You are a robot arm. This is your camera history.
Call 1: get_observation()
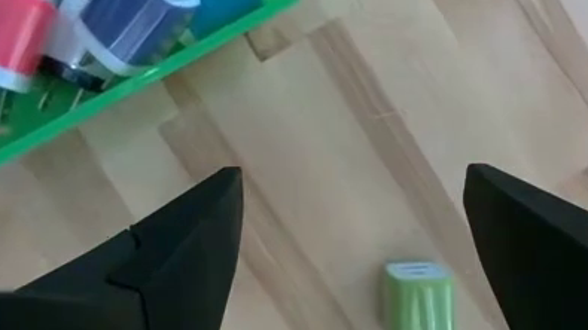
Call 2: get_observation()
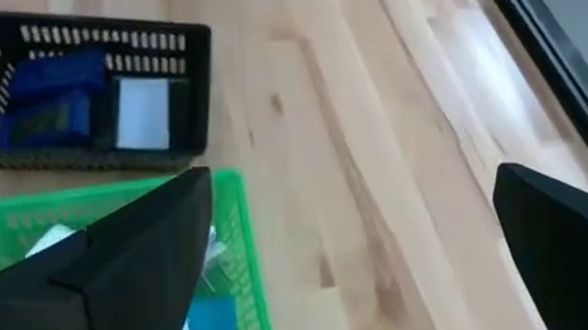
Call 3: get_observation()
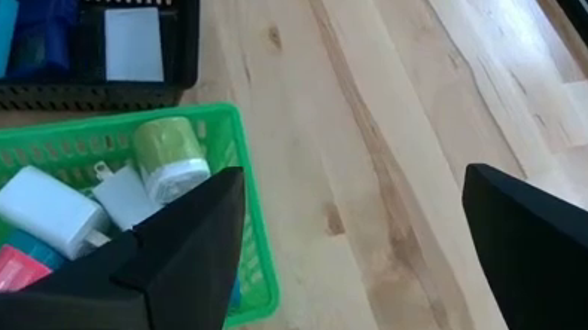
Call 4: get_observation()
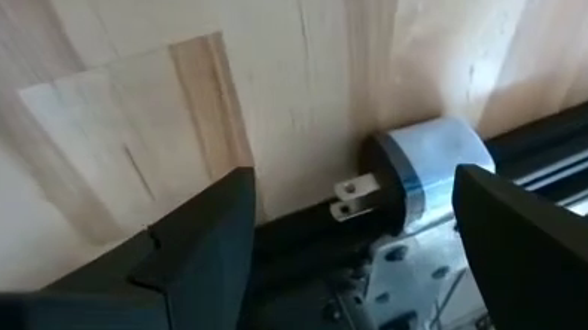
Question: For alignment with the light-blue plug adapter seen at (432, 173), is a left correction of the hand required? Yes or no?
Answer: no

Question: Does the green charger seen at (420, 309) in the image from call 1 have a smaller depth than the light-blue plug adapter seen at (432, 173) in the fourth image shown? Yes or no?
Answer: no

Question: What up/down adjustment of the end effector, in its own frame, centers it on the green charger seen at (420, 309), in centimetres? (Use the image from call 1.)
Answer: down: 9.6 cm

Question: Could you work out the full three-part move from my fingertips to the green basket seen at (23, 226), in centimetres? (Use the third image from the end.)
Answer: left: 18.6 cm, down: 10.8 cm, forward: 14.5 cm

